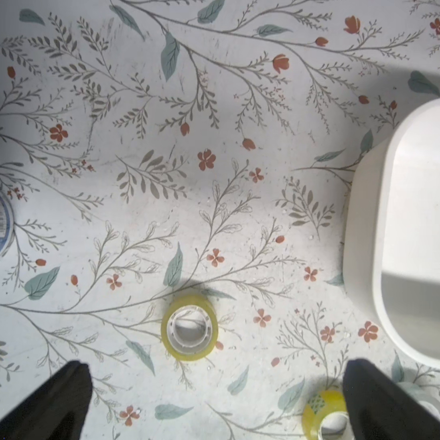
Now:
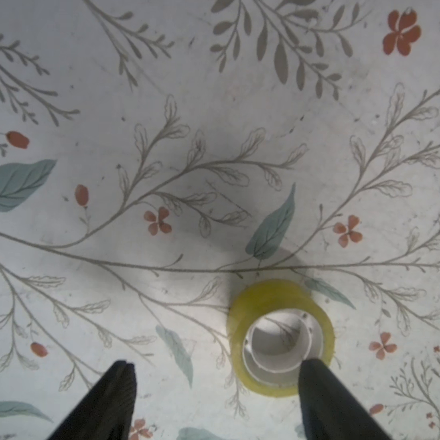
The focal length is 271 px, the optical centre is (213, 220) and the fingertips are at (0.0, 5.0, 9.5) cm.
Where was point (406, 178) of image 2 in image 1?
[236, 221]
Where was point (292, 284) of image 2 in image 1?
[194, 295]
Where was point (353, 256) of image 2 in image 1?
[223, 270]
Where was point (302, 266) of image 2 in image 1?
[197, 283]
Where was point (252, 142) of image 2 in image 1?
[151, 229]
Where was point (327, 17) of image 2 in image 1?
[169, 165]
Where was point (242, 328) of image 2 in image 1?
[164, 324]
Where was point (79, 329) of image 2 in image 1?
[84, 355]
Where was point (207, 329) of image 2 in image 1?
[154, 336]
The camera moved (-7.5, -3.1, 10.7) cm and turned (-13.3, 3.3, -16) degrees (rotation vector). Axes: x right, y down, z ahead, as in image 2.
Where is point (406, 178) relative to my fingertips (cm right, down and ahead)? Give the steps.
Match in image 1: (236, 221)
Lens distortion: small
Corrected for the turn = (236, 221) rotated by (13.3, -3.3, 16) degrees = (229, 162)
Disparity in x = 229 - 406 = -177 px
Pixels from centre = 229 - 213 = 16 px
Depth = (focal length * move right - pixels from centre * move ahead) / disparity = (271 * (-7.5) - 16 * 10.7) / (-177) = (-2032.5 - 171.2) / (-177) = -2203.7 / (-177) = 12.5 cm
Right of the camera = (x - centre x) * depth / focal length = (406 - 213) * 12.5 / 271 = 8.9 cm
Down from the camera = (y - centre y) * depth / focal length = (178 - 220) * 12.5 / 271 = -1.9 cm
From the fingertips = (right, down, depth) - fingertips = (8.9, -1.9, 12.5) - (0.0, 5.0, 9.5) = (8.9, -6.9, 3.0) cm
Would the fingertips close on that exact spot? no
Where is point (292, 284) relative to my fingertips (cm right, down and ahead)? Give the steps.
Match in image 1: (194, 295)
Lens distortion: small
Corrected for the turn = (194, 295) rotated by (13.3, -3.3, 16) degrees = (168, 221)
Disparity in x = 168 - 292 = -124 px
Pixels from centre = 168 - 213 = -45 px
Depth = (focal length * move right - pixels from centre * move ahead) / disparity = (271 * (-7.5) - (-45) * 10.7) / (-124) = (-2032.5 - (-481.5)) / (-124) = -1551 / (-124) = 12.5 cm
Right of the camera ~ 3.7 cm
Down from the camera ~ 2.8 cm
From the fingertips = (right, down, depth) - fingertips = (3.7, 2.8, 12.5) - (0.0, 5.0, 9.5) = (3.7, -2.2, 3.0) cm
Would the fingertips close on that exact spot? no
